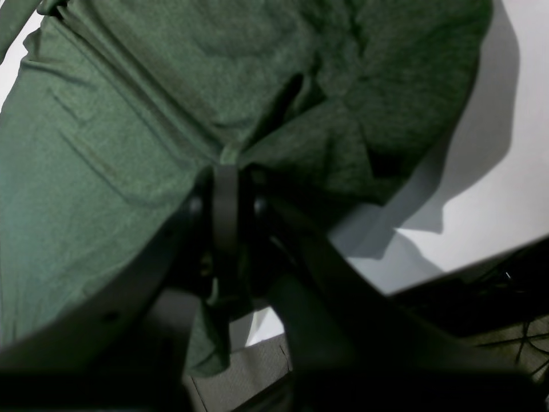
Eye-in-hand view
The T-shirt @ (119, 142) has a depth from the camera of 0.249 meters.
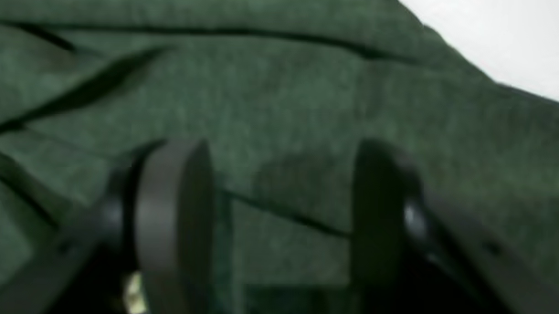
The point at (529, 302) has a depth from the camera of 0.063 meters.
